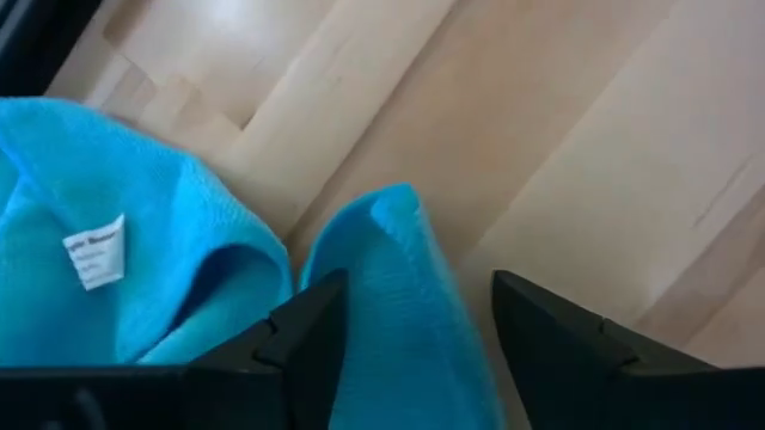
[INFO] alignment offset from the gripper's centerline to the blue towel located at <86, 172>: 12.0 centimeters left, 2.3 centimeters up
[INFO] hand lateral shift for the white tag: 11.5 centimeters left
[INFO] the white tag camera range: 13.7 centimeters
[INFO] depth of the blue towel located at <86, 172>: 14.1 centimeters
